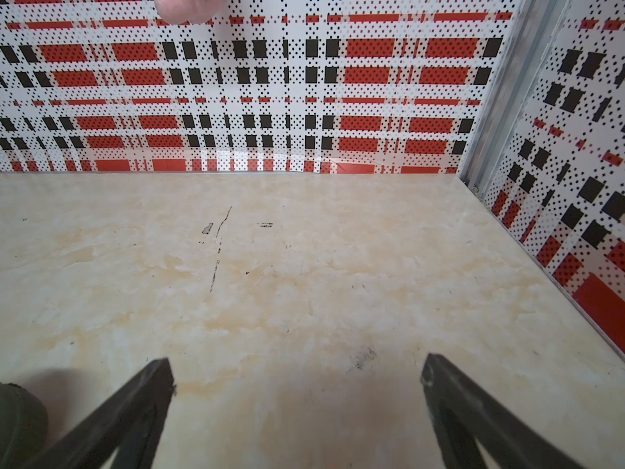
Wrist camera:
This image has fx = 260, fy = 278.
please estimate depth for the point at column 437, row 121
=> 17.6 inches
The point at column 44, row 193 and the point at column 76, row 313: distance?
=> 12.3 inches
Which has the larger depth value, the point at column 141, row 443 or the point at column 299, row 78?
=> the point at column 299, row 78
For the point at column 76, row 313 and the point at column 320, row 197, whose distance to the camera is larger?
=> the point at column 320, row 197
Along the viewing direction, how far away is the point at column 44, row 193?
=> 16.2 inches
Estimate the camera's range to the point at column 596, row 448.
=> 7.4 inches
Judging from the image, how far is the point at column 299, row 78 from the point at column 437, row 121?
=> 9.3 inches
